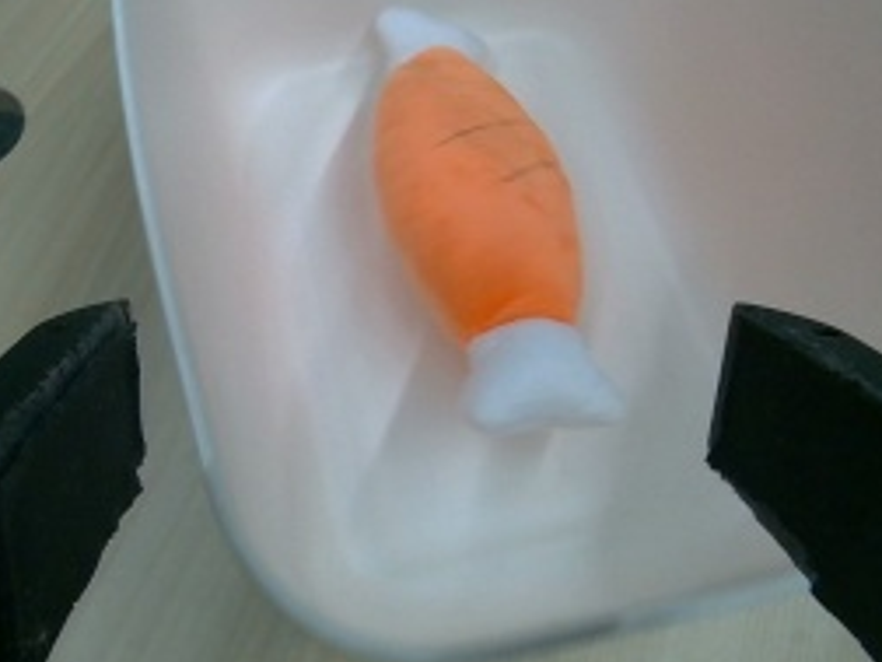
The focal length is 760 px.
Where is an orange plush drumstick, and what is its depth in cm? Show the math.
Location: (470, 180)
Endpoints: (398, 241), (571, 197)
Size in the image = √((571 - 398)² + (241 - 197)²) = 179 px
Actual size ≈ 6.0 cm
Distance from the camera = focal length · actual size / size in the image = 760 · 6.0 / 179 = 25.5 cm
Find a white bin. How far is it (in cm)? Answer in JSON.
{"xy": [806, 89], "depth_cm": 24.4}
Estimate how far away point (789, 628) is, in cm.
24.4
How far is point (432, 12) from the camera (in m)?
0.326
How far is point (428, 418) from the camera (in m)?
0.272
